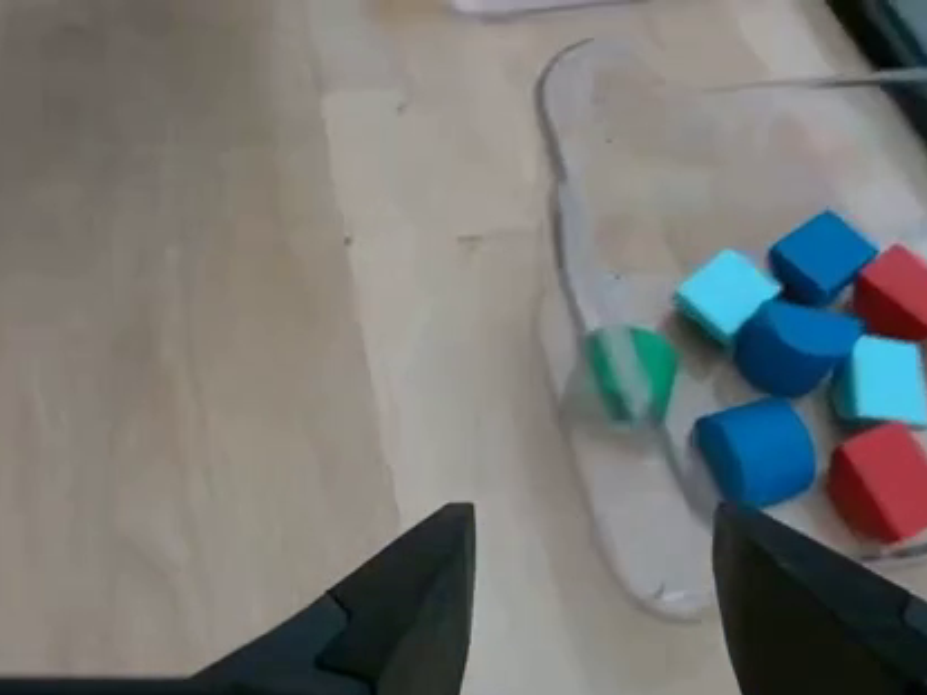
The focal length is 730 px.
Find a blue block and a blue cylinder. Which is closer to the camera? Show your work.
Blue block: at (823, 253), depth ~ 30.0 cm
Blue cylinder: at (753, 436), depth ~ 25.7 cm
Depths: 25.7 < 30.0
Answer: blue cylinder
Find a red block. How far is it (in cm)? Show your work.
Pixel: (892, 494)
Edges: (858, 436), (913, 533)
Size in pixels = sqrt((913 - 858)**2 + (533 - 436)**2) = 112 px
True size ~ 3.8 cm
Depth = focal length * true size / size in pixels = 730 * 3.8 / 112 = 24.8 cm
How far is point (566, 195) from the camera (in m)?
0.206
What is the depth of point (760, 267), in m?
0.325
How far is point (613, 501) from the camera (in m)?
0.265
